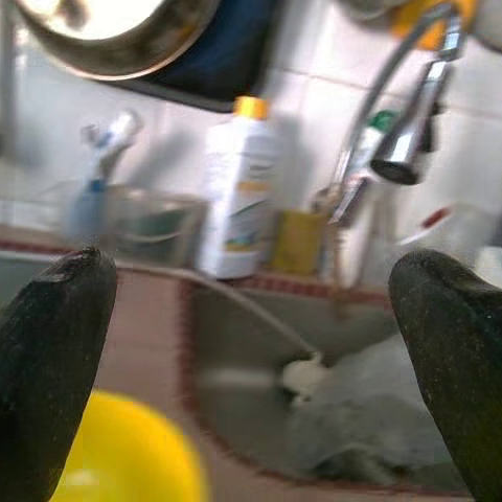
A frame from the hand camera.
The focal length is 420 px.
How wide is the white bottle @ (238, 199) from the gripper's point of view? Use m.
That'd be about 0.083 meters.
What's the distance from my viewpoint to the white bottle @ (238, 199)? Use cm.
Looks like 51.5 centimeters.
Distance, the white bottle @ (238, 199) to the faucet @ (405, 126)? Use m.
The distance is about 0.203 meters.
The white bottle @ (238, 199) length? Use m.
It's 0.229 meters long.
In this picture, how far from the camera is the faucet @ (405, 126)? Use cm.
Maybe 38.4 centimeters.
